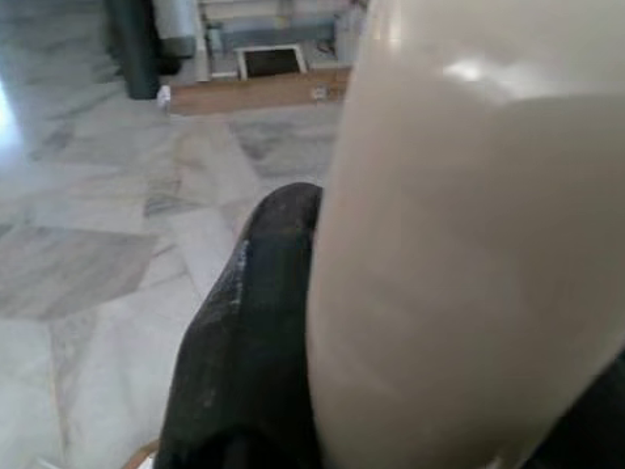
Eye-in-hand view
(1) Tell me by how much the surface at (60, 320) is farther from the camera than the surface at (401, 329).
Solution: 105.7 cm
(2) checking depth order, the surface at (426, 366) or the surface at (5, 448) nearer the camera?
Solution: the surface at (426, 366)
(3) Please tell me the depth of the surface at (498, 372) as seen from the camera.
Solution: 6.1 cm
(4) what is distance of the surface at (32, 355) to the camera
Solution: 104.8 cm
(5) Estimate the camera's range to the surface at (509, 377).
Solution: 6.1 cm
